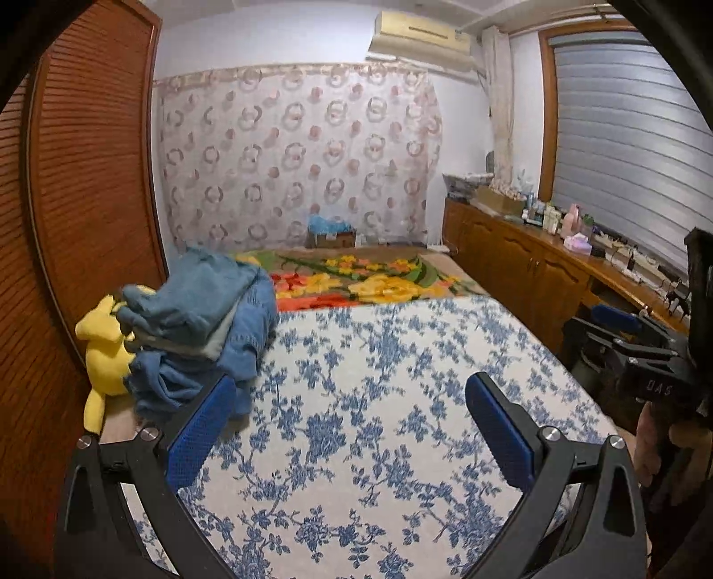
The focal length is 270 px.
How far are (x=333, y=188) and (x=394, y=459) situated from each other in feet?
6.558

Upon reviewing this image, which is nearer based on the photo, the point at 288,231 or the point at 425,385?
the point at 425,385

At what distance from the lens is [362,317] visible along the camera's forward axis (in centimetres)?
49.1

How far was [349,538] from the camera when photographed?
0.586ft

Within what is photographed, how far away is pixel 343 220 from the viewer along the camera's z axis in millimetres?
2094

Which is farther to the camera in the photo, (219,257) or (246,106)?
(246,106)

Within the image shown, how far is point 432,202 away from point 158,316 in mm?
2271

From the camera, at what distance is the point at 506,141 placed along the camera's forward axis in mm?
1620

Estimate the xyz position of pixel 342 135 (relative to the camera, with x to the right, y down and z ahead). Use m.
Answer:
(-0.047, -1.221, 1.780)

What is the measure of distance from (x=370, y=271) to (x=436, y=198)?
128.2 cm

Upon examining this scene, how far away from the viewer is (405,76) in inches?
61.91

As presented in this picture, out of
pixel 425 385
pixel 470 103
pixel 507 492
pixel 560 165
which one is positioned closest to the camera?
pixel 507 492

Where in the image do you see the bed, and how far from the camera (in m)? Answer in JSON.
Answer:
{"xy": [379, 423], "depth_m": 0.300}

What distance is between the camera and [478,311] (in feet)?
1.701

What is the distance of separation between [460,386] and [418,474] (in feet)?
0.487

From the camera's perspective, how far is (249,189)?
1838mm

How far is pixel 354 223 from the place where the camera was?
6.946 feet

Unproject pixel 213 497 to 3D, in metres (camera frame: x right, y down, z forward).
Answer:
(-0.135, 0.197, 0.199)
